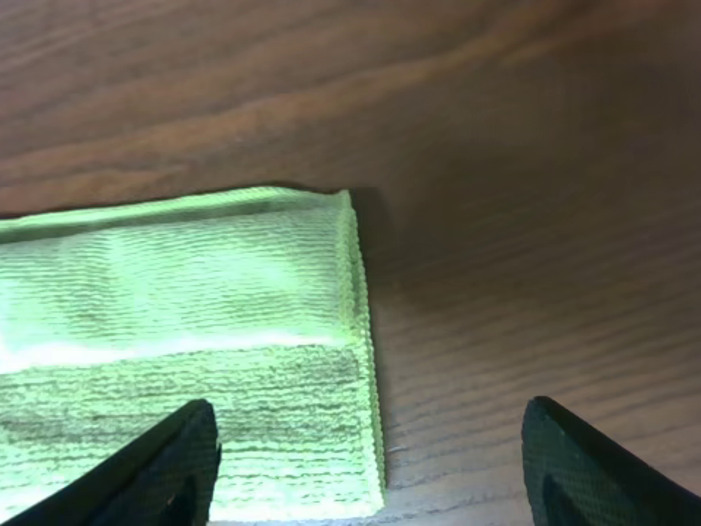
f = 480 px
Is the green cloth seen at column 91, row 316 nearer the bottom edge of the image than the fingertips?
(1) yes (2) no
2
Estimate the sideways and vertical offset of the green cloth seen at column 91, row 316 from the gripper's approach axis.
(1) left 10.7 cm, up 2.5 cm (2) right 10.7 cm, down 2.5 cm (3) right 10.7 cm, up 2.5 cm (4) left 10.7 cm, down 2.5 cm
4
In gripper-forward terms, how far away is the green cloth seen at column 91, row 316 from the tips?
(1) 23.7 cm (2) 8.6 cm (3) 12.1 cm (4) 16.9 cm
2
